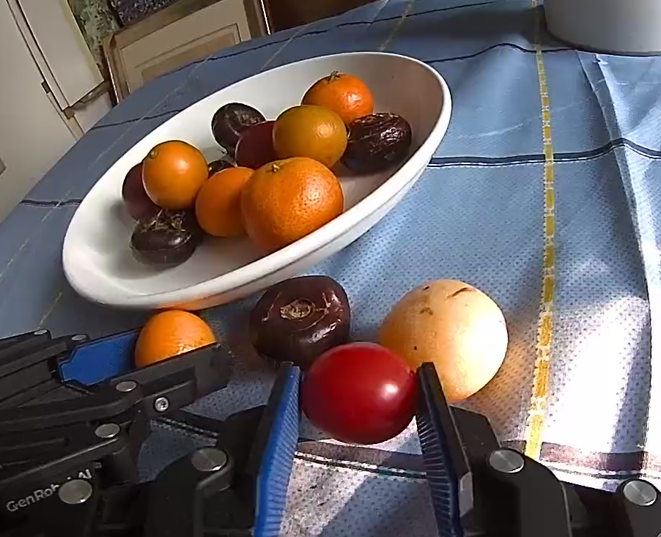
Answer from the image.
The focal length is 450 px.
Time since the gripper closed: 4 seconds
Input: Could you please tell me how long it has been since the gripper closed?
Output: It has been 4 seconds since the gripper closed.
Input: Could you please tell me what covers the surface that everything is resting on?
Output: The surface is covered with a blue cloth.
Input: distance camera the surface at 170,60
Answer in cm. Number only.
Output: 124.7
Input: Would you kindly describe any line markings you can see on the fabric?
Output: The fabric has yellow and dark lines running across it.
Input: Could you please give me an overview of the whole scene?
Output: A black gripper with blue pads is holding a shiny red, rounded item above a cloth-covered table. Nearby are a pale round fruit, a dark brown round item and an orange fruit. Behind them, a white oval dish holds several orange and dark fruits.
Input: I need the actual distance from the surface at 170,60 to the red fruit at 361,394, not the on-screen one. Answer in cm. Number only.
Output: 142.1
Input: Compare the depth of the pale round fruit at 444,337 and the red fruit at 361,394; which is closer to the camera?
Output: red fruit
